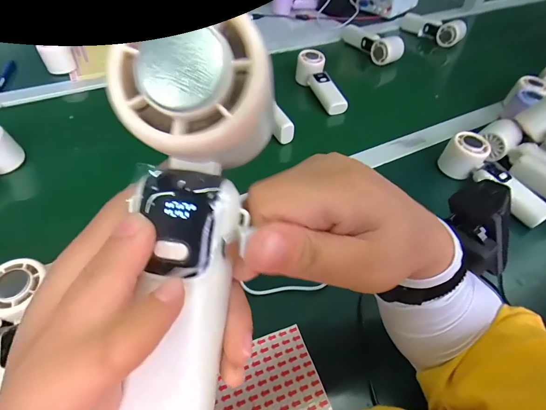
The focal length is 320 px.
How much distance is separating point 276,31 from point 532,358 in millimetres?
888

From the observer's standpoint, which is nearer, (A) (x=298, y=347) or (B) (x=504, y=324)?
(B) (x=504, y=324)

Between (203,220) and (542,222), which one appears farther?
(542,222)

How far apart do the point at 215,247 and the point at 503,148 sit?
22.42 inches

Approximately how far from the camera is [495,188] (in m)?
0.204

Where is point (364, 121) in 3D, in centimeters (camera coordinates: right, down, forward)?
(26.0, -23.7, 90.9)

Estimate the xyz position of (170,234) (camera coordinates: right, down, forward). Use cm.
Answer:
(-3.8, 1.1, 12.0)

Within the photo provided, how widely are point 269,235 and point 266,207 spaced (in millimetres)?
14

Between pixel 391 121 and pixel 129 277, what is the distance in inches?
34.40

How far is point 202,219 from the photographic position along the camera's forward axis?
0.120 m

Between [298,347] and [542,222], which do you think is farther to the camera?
[542,222]

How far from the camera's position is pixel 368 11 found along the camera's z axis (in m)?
1.010

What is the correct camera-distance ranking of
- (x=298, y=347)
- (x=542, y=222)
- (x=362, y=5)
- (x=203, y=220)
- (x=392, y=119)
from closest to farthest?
(x=203, y=220), (x=298, y=347), (x=542, y=222), (x=392, y=119), (x=362, y=5)

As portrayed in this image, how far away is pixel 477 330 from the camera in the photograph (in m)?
0.252

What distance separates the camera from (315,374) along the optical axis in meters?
0.316

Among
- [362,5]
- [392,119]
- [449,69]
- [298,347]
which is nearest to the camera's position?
[298,347]

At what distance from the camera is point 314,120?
67.4cm

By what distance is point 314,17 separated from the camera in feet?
3.144

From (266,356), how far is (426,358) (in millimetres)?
150

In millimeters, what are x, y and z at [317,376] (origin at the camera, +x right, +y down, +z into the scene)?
(43, 168, 314)

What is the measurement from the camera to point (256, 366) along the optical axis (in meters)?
0.320

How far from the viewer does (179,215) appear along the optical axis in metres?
0.120
